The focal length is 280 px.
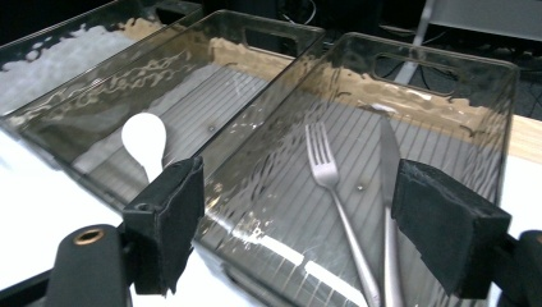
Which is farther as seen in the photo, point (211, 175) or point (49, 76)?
point (49, 76)

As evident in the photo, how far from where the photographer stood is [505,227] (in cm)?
6.3

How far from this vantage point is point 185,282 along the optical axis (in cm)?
21.0

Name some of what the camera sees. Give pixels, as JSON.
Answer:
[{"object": "clear bins", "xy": [410, 128]}]

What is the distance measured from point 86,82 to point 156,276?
29.3 cm

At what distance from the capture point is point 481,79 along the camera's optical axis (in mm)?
249

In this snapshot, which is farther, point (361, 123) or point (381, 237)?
point (361, 123)

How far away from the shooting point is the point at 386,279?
0.636 feet

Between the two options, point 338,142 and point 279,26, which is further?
point 279,26

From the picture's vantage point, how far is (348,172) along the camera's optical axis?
0.265m

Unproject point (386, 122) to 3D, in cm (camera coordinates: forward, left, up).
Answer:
(30.4, -12.8, 3.5)

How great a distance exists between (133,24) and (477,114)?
492mm

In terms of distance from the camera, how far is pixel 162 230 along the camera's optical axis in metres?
0.065

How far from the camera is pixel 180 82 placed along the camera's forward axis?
37.2cm

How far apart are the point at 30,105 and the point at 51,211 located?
10.3 cm

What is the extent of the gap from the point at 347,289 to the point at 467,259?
0.494 feet

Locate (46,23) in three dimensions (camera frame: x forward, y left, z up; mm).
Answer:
(433, 351, 205)

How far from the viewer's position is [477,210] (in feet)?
0.214
